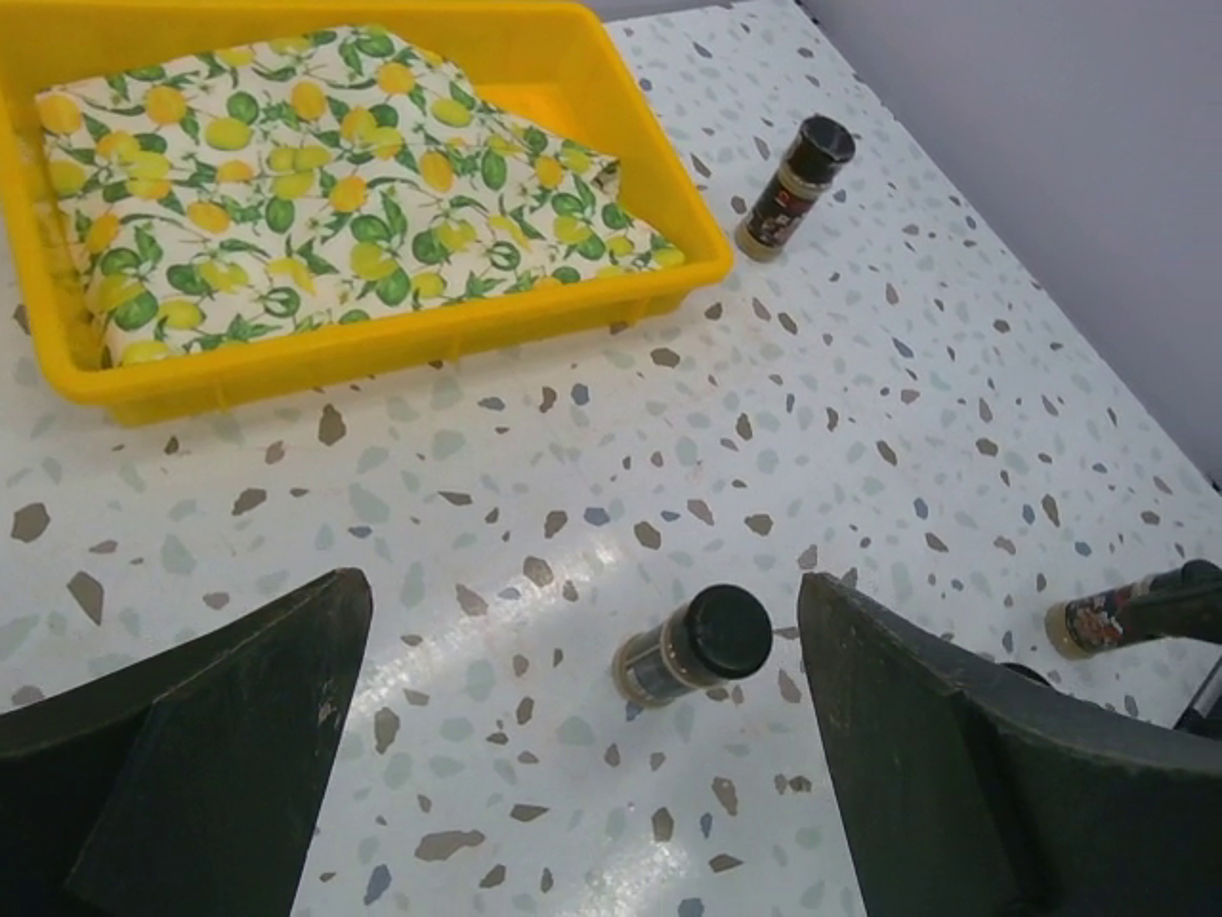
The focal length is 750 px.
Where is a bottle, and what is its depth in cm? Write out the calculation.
Position in the image: (821, 151)
Endpoints: (743, 249), (838, 125)
Apparent size = √((838 - 743)² + (249 - 125)²) = 156 px
Actual size ≈ 10.9 cm
Depth = focal length × actual size / apparent size = 750 × 10.9 / 156 = 52.4 cm
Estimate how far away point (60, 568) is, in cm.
33.6
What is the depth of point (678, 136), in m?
0.605
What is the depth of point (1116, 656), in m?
0.523
